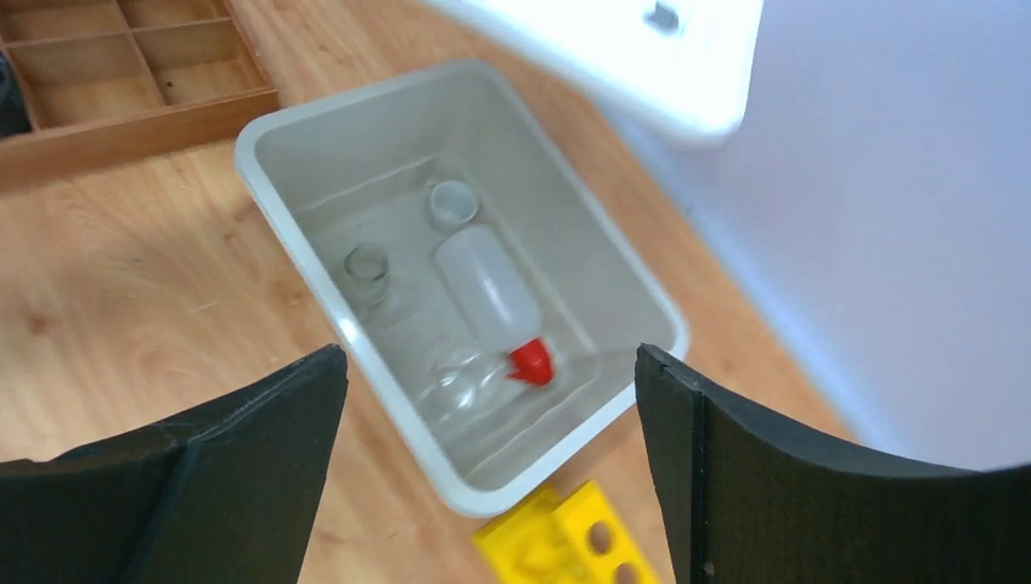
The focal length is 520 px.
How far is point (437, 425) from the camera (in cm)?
43.8
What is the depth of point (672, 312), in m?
0.383
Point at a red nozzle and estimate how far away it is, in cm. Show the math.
Location: (531, 359)
Edge pixels: (519, 348), (538, 386)
Size in the image = √((538 − 519)² + (386 − 348)²) = 42 px
Actual size ≈ 3.7 cm
Distance = focal length × actual size / size in the image = 520 × 3.7 / 42 = 45.8 cm
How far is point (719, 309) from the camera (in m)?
0.594
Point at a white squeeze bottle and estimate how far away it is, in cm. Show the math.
Location: (499, 304)
Edge pixels: (456, 233), (547, 384)
Size in the image = √((547 − 456)² + (384 − 233)²) = 176 px
Actual size ≈ 15.3 cm
Distance = focal length × actual size / size in the image = 520 × 15.3 / 176 = 45.2 cm
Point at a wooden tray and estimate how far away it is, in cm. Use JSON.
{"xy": [145, 84], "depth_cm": 46.8}
